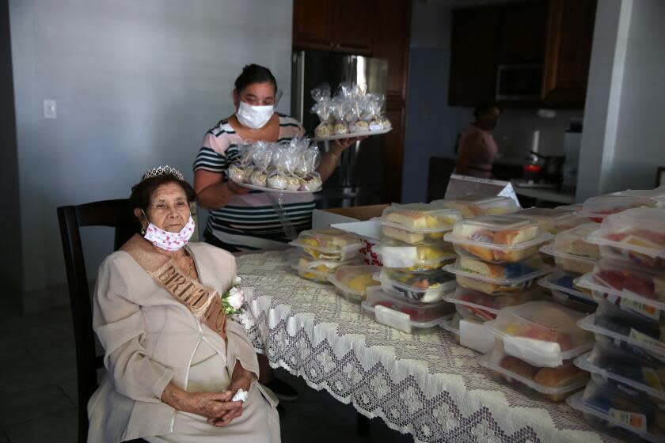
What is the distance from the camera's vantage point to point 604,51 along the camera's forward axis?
2906 mm

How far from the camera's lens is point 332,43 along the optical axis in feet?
15.6

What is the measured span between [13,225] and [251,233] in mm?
2193

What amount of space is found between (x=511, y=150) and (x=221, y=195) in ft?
15.7

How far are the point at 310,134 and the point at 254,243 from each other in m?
2.29

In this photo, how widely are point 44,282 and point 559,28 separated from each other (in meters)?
3.45

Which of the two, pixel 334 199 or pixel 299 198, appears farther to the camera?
pixel 334 199

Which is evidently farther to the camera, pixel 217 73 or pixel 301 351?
pixel 217 73

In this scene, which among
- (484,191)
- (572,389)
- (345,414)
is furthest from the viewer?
(345,414)

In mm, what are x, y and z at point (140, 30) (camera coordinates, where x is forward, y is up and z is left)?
(3650, 1207, 1212)

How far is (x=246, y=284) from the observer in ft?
5.45

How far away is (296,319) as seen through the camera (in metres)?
1.45

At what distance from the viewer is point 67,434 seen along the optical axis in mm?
2268

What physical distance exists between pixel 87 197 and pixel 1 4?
3.89ft

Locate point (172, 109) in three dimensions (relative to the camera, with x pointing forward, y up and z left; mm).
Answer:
(3867, 750, 1073)

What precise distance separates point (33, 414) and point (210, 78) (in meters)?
2.43

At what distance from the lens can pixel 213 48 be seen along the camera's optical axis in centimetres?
398

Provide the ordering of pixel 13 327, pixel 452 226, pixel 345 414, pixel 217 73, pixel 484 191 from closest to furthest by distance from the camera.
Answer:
pixel 452 226
pixel 484 191
pixel 345 414
pixel 13 327
pixel 217 73

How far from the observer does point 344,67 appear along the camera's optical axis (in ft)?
15.1

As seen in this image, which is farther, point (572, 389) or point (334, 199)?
point (334, 199)

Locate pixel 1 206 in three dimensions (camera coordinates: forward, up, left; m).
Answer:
(3.86, 0.10, 2.20)

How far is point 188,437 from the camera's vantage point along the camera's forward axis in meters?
1.32

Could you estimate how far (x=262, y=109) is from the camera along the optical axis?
214cm
